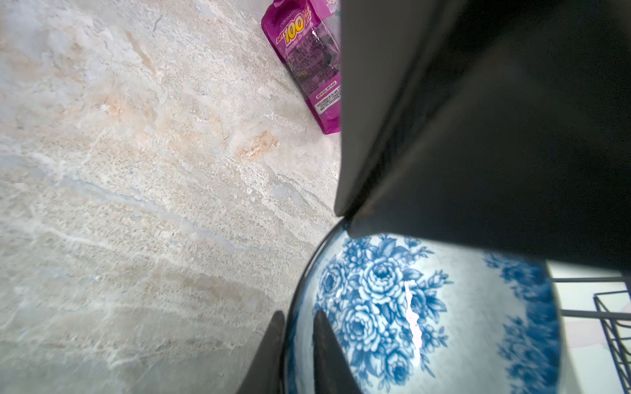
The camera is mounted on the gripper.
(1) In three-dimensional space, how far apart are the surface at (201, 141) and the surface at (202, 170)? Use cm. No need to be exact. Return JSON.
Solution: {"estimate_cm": 2}
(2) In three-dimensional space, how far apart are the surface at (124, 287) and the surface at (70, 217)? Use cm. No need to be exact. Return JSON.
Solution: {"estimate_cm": 4}
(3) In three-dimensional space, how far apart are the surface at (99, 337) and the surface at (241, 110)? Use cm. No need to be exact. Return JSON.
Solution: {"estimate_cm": 18}
